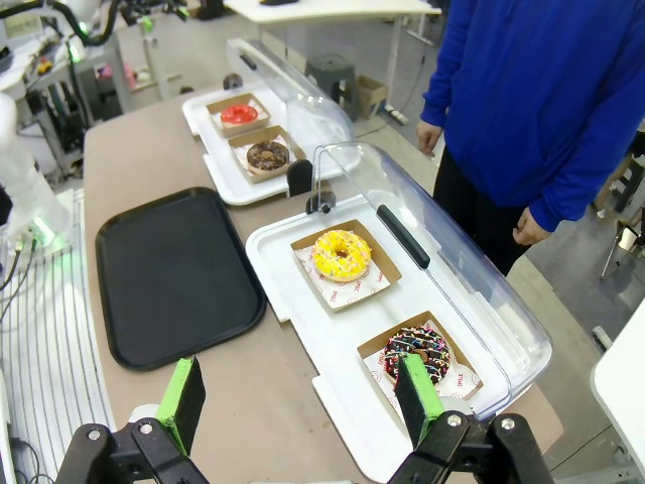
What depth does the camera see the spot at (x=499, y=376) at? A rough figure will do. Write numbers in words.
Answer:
Four hundred seventy millimetres.
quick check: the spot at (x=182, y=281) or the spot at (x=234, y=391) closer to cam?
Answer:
The spot at (x=234, y=391).
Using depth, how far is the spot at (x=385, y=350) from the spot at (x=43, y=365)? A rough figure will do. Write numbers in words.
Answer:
Six hundred seventy-two millimetres.
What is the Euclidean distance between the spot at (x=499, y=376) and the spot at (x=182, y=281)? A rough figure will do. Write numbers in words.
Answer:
Five hundred twenty-two millimetres.
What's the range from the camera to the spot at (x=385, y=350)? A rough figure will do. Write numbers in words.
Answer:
Four hundred eighty-five millimetres.
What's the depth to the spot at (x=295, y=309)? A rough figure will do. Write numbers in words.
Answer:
Five hundred fifty-two millimetres.
